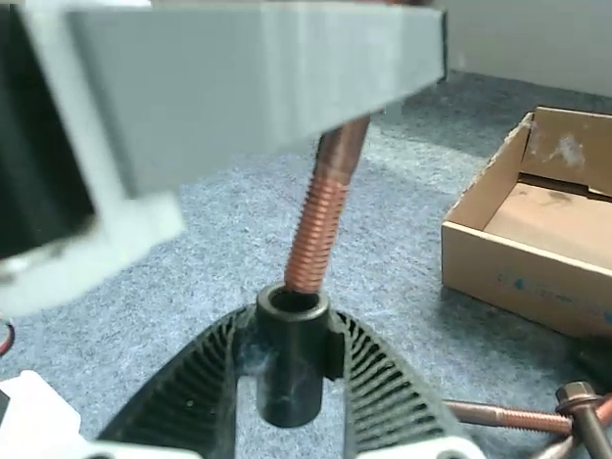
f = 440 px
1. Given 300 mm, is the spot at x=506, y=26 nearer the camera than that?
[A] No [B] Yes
[A]
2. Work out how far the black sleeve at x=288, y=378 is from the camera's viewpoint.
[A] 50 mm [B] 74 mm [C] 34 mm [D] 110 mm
[D]
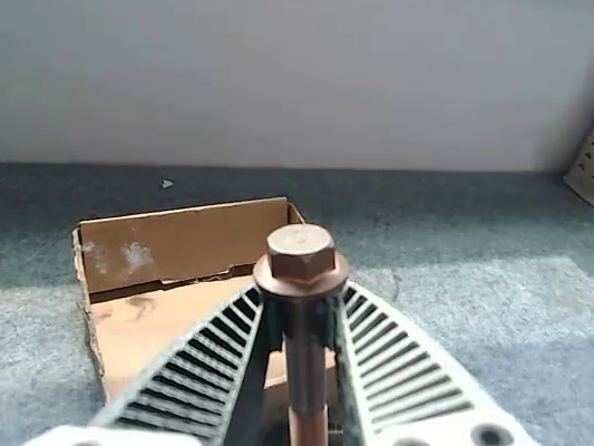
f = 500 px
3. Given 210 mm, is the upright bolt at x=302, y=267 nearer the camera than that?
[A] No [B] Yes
[B]
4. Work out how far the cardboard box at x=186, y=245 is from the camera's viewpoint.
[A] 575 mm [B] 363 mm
[B]
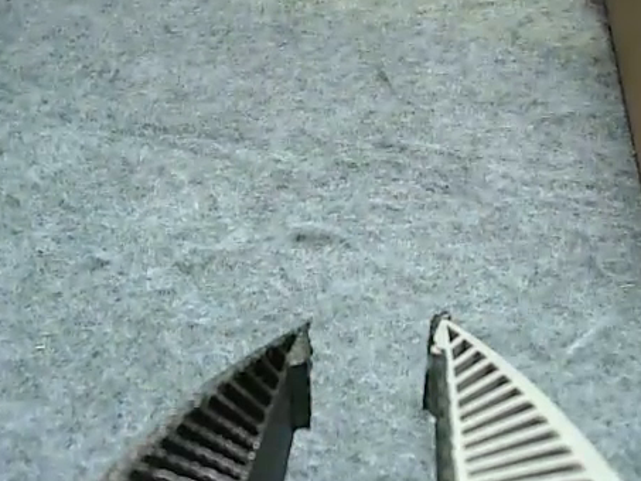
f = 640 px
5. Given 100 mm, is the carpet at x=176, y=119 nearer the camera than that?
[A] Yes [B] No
[B]
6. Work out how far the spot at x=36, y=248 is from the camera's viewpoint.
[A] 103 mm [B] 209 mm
[B]
